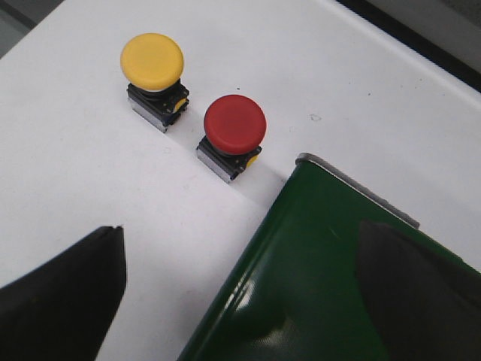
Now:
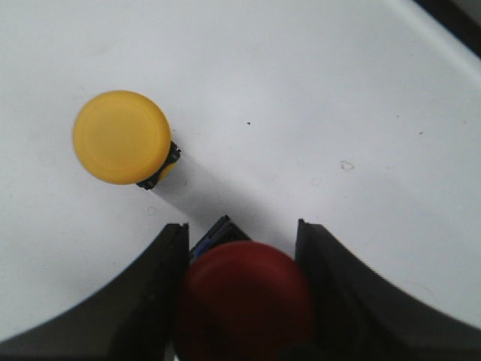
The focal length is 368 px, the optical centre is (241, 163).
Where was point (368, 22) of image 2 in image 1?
[321, 21]
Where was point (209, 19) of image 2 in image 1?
[206, 20]
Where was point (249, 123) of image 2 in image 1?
[238, 89]
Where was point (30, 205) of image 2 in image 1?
[76, 145]
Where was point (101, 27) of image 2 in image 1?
[130, 26]
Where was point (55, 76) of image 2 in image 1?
[96, 57]
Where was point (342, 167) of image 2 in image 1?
[311, 118]
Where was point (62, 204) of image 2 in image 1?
[99, 145]
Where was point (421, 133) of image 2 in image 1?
[369, 94]
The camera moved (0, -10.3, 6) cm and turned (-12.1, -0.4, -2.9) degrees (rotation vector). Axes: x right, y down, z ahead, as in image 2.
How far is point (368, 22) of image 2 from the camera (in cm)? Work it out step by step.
Match in image 1: (321, 21)
Lens distortion: small
Corrected for the turn = (321, 21) rotated by (12.1, 0.4, 2.9) degrees = (343, -73)
Disparity in y = -73 − 22 = -95 px
Pixels from centre = -73 − 163 = -236 px
Depth = (focal length × move down − pixels from centre × move ahead) ÷ disparity = (368 × (-10.3) − (-236) × 6) ÷ (-95) = (-3790.4 − (-1416)) ÷ (-95) = -2374.4 ÷ (-95) = 25.0 cm
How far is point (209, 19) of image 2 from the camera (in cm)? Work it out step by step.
Match in image 1: (206, 20)
Lens distortion: small
Corrected for the turn = (206, 20) rotated by (12.1, 0.4, 2.9) degrees = (215, -81)
Disparity in y = -81 − 19 = -100 px
Pixels from centre = -81 − 163 = -244 px
Depth = (focal length × move down − pixels from centre × move ahead) ÷ disparity = (368 × (-10.3) − (-244) × 6) ÷ (-100) = (-3790.4 − (-1464)) ÷ (-100) = -2326.4 ÷ (-100) = 23.3 cm
